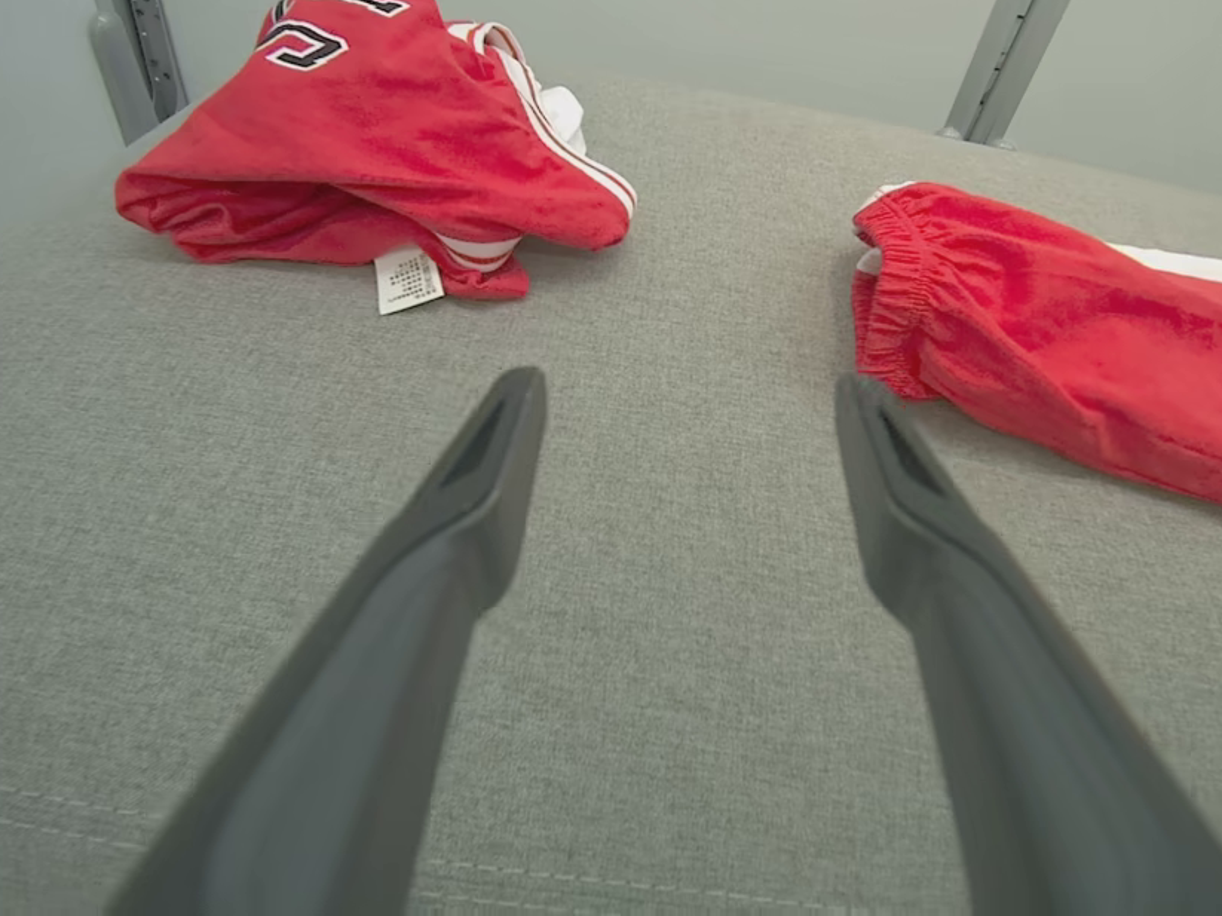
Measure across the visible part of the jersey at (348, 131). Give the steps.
Actual span ≈ 16.3 cm
Edges: (192, 110), (604, 167)
Span in pixels = √((604 − 192)² + (167 − 110)²) = 416 px
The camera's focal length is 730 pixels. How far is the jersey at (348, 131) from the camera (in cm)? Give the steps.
Distance = focal length × actual span ÷ span in pixels = 730 × 16.3 ÷ 416 = 28.6 cm
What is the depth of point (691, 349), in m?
0.294
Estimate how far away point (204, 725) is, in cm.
18.9
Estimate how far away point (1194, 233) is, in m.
0.455
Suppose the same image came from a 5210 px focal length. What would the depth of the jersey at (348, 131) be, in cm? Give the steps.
Distance = focal length × actual span ÷ span in pixels = 5210 × 16.3 ÷ 416 = 204.1 cm
